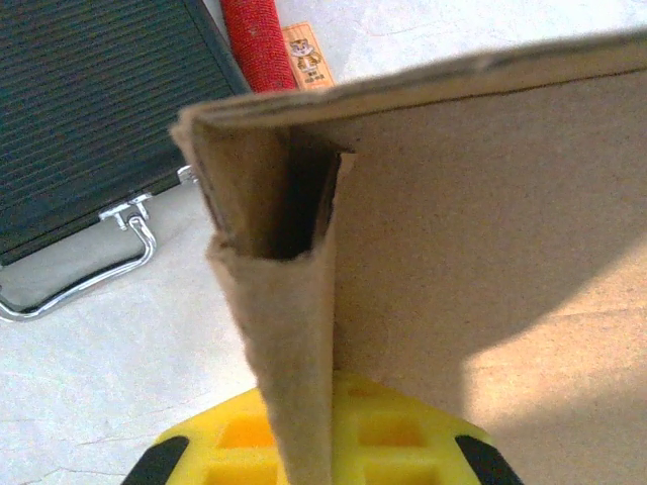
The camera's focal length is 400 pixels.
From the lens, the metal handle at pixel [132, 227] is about 25.5 centimetres away.
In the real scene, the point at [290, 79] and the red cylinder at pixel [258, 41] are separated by 3.3 centimetres, point to point.
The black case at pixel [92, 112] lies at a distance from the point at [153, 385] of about 18.1 centimetres.
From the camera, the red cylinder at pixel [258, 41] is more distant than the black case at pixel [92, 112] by 5.6 centimetres.
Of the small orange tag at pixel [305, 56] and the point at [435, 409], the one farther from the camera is the small orange tag at pixel [305, 56].
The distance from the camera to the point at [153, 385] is 27.5 centimetres.
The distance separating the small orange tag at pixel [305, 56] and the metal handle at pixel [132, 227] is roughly 18.3 centimetres.
